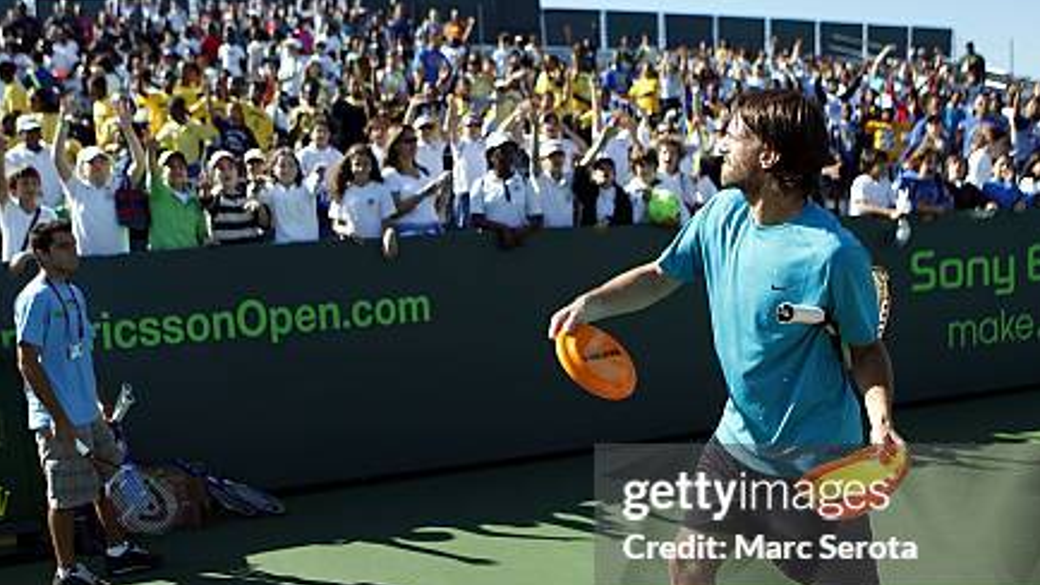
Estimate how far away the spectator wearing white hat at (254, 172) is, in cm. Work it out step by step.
Opposite edges: (253, 148), (256, 194)
True size ≈ 38.3 cm
Size in pixels = √((256 − 253)² + (194 − 148)²) = 46 px
Focal length ≈ 1180 px
Depth = focal length × true size / size in pixels = 1180 × 38.3 / 46 = 982.5 cm
